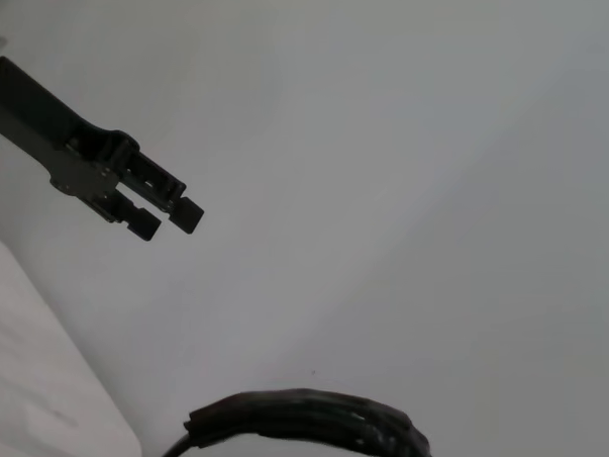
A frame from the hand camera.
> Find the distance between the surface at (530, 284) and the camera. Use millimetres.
I'd estimate 445 mm.
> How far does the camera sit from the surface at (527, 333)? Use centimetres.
About 43.4 cm from the camera.
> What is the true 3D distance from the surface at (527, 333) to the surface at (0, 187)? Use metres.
Around 0.672 m.
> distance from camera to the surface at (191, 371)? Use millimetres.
Somewhere near 573 mm.
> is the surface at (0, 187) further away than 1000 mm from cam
No
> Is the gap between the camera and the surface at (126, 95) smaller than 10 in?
No
